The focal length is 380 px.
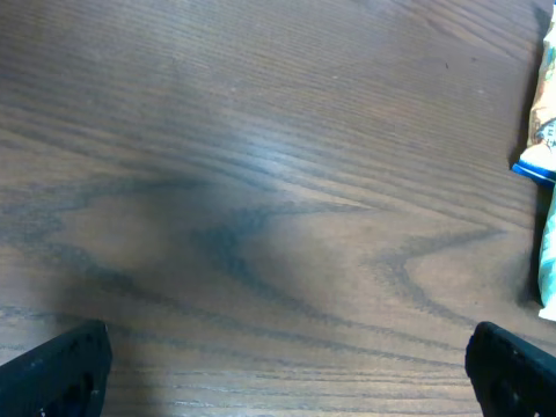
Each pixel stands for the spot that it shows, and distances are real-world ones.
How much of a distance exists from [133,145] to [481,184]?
0.25m

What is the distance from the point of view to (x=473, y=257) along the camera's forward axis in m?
0.26

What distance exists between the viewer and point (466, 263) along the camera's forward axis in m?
0.26

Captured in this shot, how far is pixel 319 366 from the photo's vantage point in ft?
0.66

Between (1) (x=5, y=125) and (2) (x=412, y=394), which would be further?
(2) (x=412, y=394)

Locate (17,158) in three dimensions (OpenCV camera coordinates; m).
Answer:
(-0.128, -0.025, 0.187)

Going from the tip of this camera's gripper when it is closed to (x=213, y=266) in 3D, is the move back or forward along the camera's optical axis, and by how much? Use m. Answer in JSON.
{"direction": "forward", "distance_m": 0.106}

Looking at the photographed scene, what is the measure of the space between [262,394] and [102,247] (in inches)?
4.26

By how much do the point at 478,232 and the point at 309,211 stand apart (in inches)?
5.24

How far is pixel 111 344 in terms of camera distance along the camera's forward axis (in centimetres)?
17.5

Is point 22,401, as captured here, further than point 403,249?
No

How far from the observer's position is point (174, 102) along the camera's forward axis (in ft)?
0.73

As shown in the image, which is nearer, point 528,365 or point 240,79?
point 528,365

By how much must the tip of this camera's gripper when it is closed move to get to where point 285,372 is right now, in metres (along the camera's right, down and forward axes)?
(0.003, 0.052, 0.100)

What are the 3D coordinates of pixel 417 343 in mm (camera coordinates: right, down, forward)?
(85, 82, 225)

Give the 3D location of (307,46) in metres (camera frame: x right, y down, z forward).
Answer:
(0.022, -0.117, 0.272)

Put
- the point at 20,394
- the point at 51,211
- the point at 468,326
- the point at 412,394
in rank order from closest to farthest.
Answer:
1. the point at 20,394
2. the point at 51,211
3. the point at 412,394
4. the point at 468,326

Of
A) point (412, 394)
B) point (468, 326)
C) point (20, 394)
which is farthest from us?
point (468, 326)

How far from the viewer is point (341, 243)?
0.23 metres

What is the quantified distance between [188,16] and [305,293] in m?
0.19

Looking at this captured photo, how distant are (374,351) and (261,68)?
0.629ft

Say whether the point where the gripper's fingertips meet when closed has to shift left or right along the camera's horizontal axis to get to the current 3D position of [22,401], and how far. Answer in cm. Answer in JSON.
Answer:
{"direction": "left", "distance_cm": 4.9}

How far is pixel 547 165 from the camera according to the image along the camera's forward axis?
29.0cm

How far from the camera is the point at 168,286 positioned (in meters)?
0.19

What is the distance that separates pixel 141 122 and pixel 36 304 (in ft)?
0.35

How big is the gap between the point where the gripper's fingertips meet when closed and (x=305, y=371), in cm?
11.7

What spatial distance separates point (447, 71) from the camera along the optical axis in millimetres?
315
